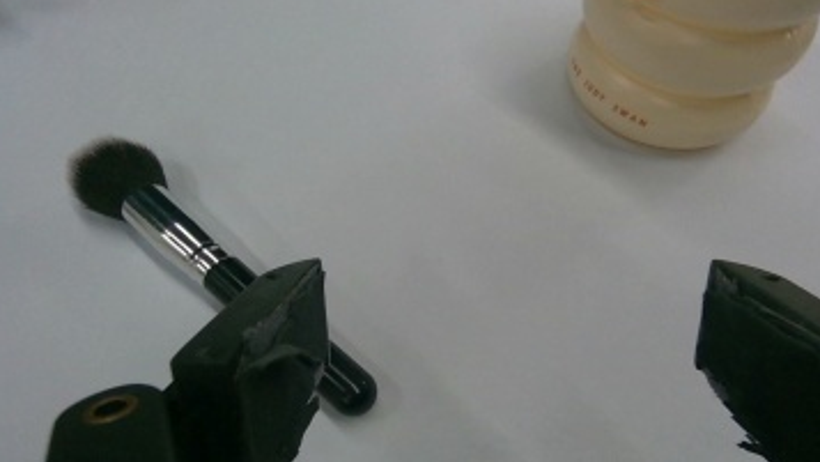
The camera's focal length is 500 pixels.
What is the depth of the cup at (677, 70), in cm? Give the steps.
Real span ≈ 9.6 cm
Edges: (568, 70), (788, 70)
Span in the image = 788 - 568 = 220 px
Distance = focal length * real span / span in the image = 500 * 9.6 / 220 = 21.8 cm
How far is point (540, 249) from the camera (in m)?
0.22
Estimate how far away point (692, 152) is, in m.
0.25
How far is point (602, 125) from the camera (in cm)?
25.8
